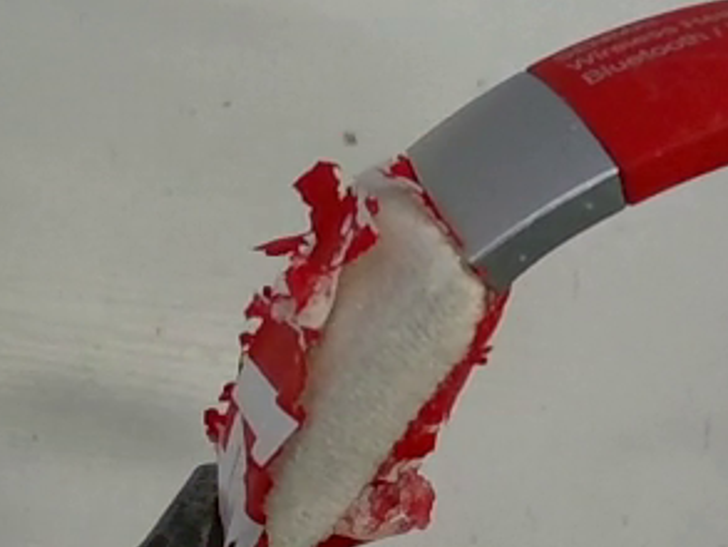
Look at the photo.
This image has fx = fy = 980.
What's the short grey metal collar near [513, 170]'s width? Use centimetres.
1.4
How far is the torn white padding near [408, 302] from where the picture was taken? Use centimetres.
8.4
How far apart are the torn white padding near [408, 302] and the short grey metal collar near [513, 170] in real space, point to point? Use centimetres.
1.4
